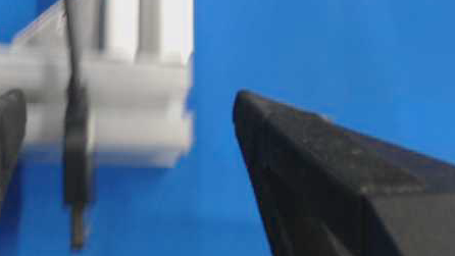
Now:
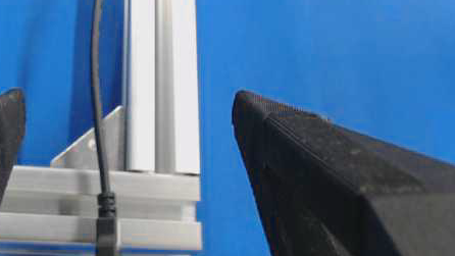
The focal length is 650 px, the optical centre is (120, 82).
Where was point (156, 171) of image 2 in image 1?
[137, 58]
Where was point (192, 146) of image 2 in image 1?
[181, 28]
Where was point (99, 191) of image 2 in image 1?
[68, 81]
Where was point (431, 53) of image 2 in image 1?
out of view
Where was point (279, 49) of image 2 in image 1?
out of view
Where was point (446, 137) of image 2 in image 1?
out of view
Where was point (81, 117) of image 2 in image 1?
out of view
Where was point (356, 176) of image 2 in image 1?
on the gripper
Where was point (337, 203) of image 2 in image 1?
on the gripper
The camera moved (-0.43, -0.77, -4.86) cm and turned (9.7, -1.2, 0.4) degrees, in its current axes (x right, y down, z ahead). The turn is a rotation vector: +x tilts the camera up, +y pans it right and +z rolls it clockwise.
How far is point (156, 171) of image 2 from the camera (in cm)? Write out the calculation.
Match in image 1: (137, 58)
Lens distortion: small
With the camera's turn undone = (137, 58) rotated by (-9.7, 1.2, -0.4) degrees = (151, 168)
Shift in x = 151 - 156 = -5 px, too small to triangulate
Depth: about 27.0 cm
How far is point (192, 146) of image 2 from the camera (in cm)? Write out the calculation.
Match in image 1: (181, 28)
Lens distortion: small
With the camera's turn undone = (181, 28) rotated by (-9.7, 1.2, -0.4) degrees = (195, 138)
Shift in y = 138 - 146 = -8 px, too small to triangulate
Depth: about 27.2 cm
